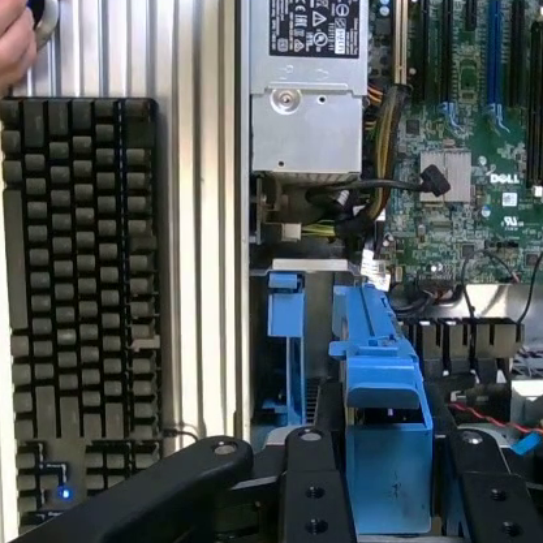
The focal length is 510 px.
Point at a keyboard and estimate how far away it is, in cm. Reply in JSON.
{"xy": [80, 211], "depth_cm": 41.5}
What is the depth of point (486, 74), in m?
0.442
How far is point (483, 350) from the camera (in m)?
0.383
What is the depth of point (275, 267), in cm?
30.7
